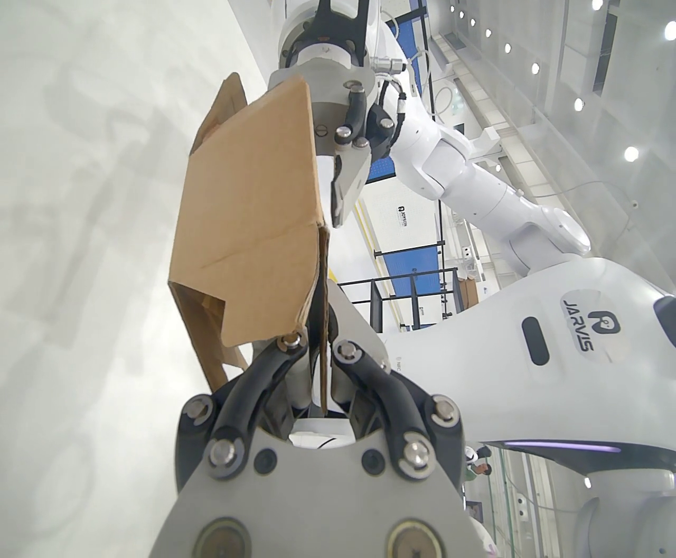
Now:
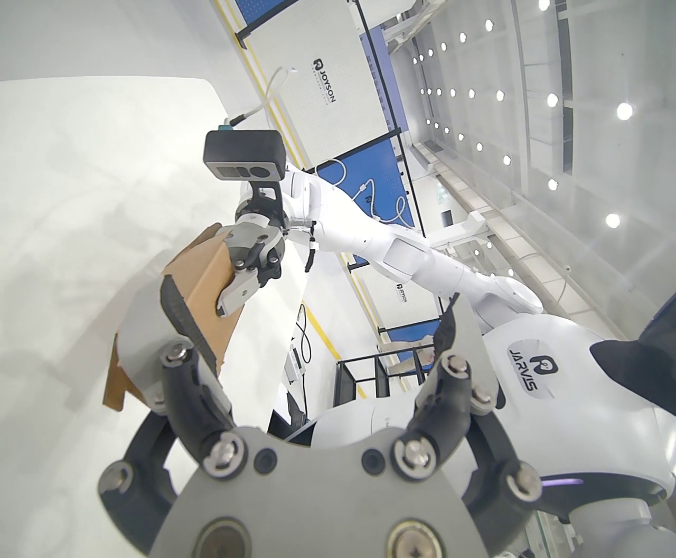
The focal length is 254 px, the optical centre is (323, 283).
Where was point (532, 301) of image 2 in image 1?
[580, 238]
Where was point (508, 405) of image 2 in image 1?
[552, 363]
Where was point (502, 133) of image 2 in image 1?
[536, 34]
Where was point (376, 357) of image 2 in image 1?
[372, 281]
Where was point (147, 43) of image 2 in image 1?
out of view
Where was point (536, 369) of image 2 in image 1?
[595, 326]
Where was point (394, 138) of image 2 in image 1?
[416, 21]
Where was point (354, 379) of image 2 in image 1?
[350, 301]
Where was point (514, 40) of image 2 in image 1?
out of view
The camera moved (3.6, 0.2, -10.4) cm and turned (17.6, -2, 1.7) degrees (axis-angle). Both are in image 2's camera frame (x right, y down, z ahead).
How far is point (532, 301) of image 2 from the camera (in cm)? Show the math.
Match in image 1: (580, 238)
Lens distortion: too large to triangulate
Depth by eye ≈ 52.5 cm
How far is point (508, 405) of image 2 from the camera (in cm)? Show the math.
Match in image 1: (552, 363)
Lens distortion: too large to triangulate
Depth by eye ≈ 35.3 cm
